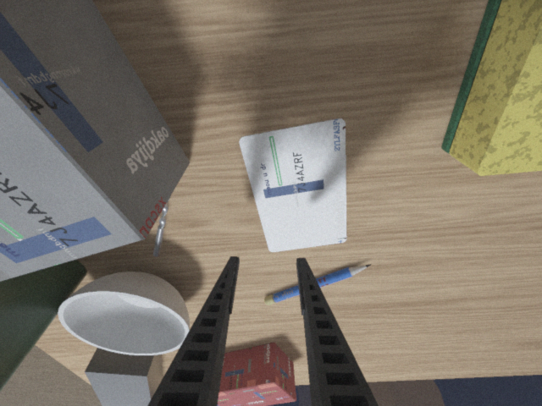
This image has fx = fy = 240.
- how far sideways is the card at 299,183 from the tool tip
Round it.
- Right: 2 centimetres
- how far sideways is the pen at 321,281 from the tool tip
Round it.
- Right: 4 centimetres
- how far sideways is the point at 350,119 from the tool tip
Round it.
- Right: 4 centimetres
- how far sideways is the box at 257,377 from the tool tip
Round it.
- Left: 1 centimetre
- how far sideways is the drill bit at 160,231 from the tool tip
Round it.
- Left: 7 centimetres
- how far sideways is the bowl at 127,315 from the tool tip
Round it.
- Left: 12 centimetres
